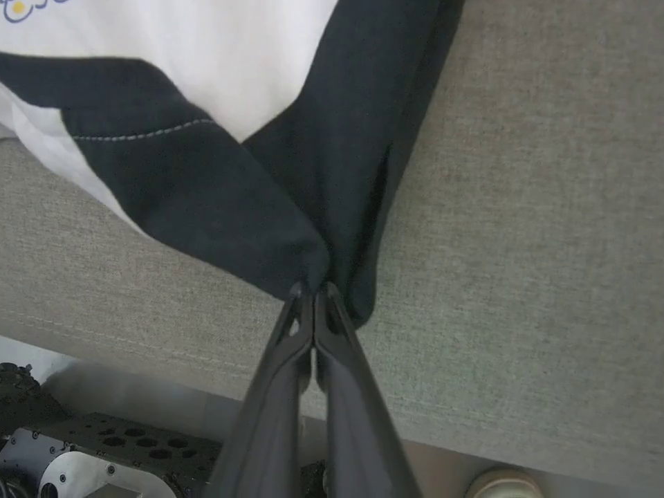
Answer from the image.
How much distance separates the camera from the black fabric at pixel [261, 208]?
About 11.6 centimetres
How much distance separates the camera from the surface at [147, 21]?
About 12.7 centimetres
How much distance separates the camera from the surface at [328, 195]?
About 11.5 centimetres
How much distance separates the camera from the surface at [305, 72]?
About 11.7 centimetres
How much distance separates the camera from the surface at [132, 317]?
About 14.7 centimetres
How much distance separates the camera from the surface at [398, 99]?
About 11.3 centimetres
